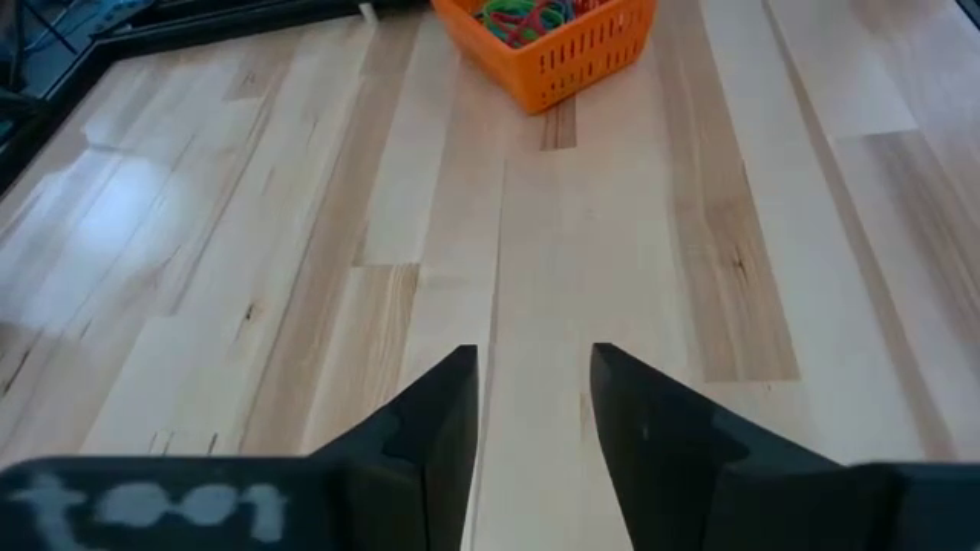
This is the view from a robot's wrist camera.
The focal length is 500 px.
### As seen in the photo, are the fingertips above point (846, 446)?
Yes.

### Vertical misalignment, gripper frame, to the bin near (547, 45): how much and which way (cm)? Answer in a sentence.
That's 8.5 centimeters up, gripper frame.

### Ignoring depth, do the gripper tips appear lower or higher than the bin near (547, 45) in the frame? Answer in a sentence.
In the frame, the gripper tips appear lower than the bin near (547, 45).

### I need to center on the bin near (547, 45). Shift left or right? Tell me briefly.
Right.

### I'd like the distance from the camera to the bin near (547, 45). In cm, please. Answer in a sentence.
That's 27.9 centimeters.

